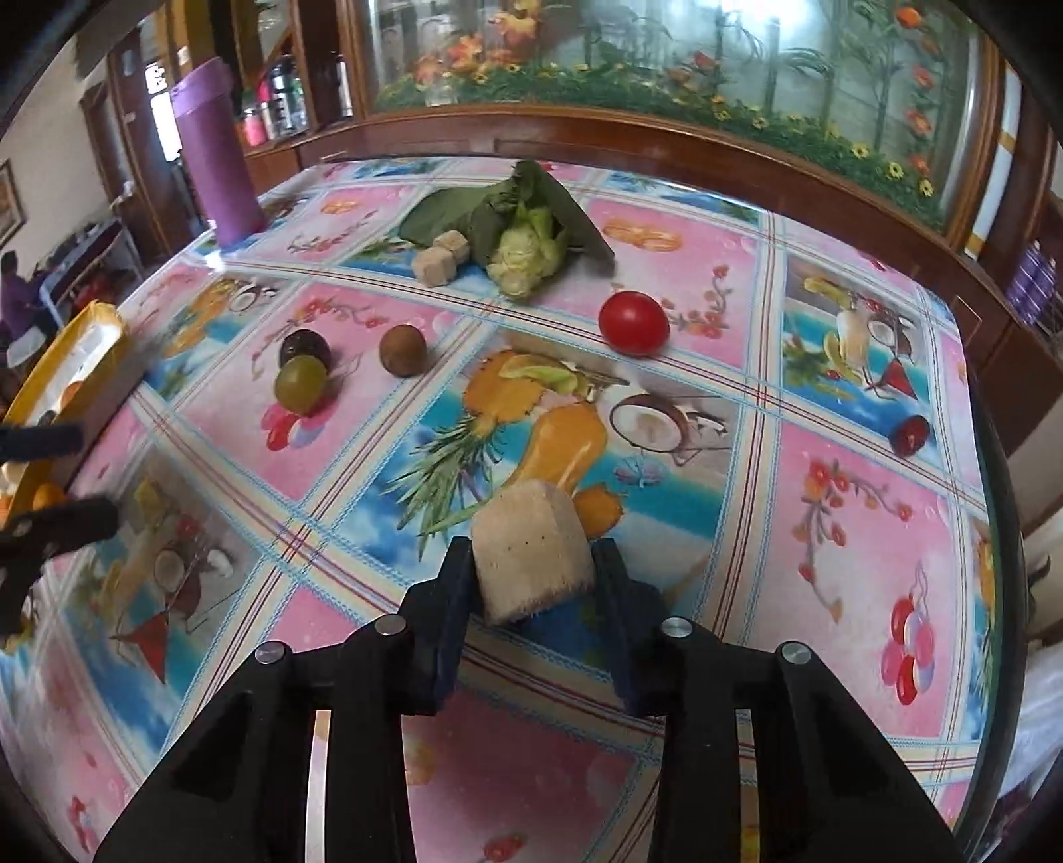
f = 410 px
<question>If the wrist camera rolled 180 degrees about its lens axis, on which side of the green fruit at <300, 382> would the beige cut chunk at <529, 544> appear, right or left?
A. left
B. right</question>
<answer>A</answer>
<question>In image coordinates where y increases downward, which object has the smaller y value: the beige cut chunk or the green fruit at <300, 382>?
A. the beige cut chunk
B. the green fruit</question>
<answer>B</answer>
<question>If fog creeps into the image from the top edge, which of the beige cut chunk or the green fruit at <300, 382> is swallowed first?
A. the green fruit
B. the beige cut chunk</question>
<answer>A</answer>
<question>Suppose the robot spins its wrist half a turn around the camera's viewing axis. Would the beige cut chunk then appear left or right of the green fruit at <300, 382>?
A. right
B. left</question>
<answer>B</answer>
